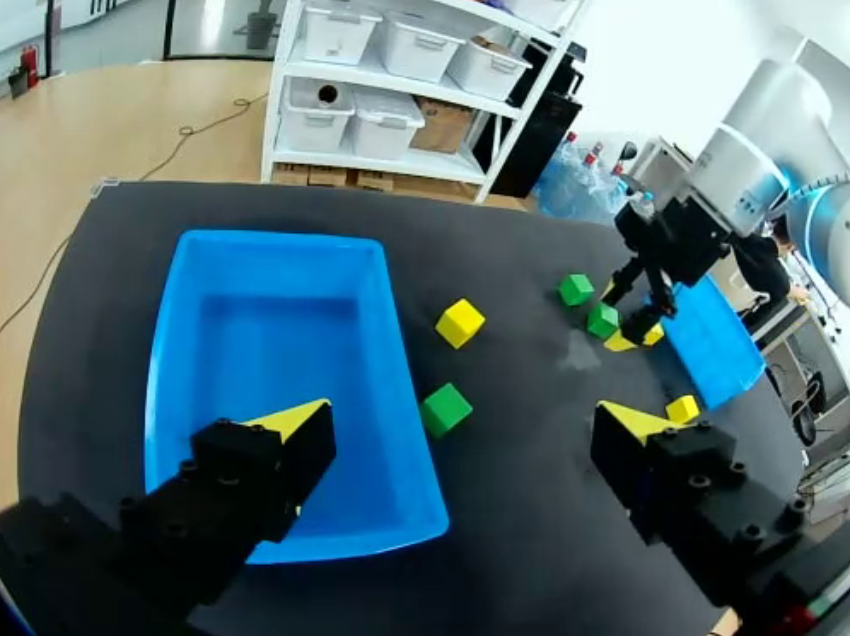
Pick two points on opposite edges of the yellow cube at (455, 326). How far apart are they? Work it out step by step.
Actual size ≈ 4.2 cm
Edges: (444, 338), (476, 307)
Apparent size = √((476 - 444)² + (338 - 307)²) = 45 px
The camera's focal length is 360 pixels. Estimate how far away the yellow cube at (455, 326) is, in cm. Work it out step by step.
Distance = focal length × actual size / apparent size = 360 × 4.2 / 45 = 33.6 cm
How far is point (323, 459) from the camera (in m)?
0.09
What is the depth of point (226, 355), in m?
0.24
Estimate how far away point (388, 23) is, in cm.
117.5
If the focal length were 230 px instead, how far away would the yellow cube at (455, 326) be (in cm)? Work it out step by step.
Distance = focal length × actual size / apparent size = 230 × 4.2 / 45 = 21.5 cm
